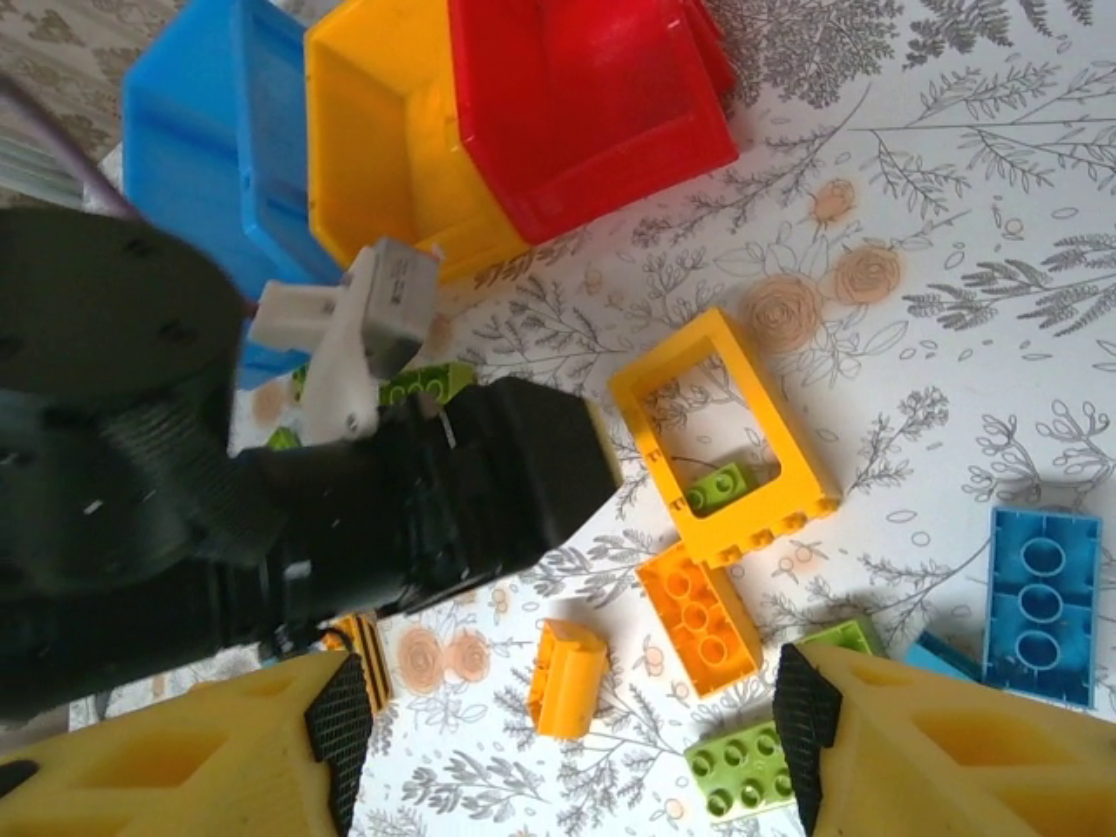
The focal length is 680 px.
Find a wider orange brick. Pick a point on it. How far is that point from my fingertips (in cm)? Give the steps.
Where the fingertips would meet: pixel (571, 677), depth ≈ 9.3 cm
Wider orange brick: pixel (698, 618), depth ≈ 30.9 cm
Ahead = object depth − fingertip depth = 30.9 − 9.3 = 21.6 cm
Right of the fingertips ≈ 6.0 cm
Down from the fingertips ≈ 5.5 cm
Total distance = √(ahead² + right² + down²) = √(21.6² + 6.0² + 5.5²) = 23.1 cm
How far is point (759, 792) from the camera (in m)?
0.277
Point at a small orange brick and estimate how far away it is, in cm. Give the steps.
Position in the image: (571, 677)
Opposite edges: (553, 736), (580, 624)
Size in pixels = √((580 − 553)² + (736 − 624)²) = 115 px
True size ≈ 5.3 cm
Depth = focal length × true size ÷ size in pixels = 680 × 5.3 ÷ 115 = 31.3 cm
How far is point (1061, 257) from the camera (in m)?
0.260
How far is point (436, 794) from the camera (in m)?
0.400
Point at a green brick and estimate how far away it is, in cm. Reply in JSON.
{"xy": [750, 768], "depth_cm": 28.5}
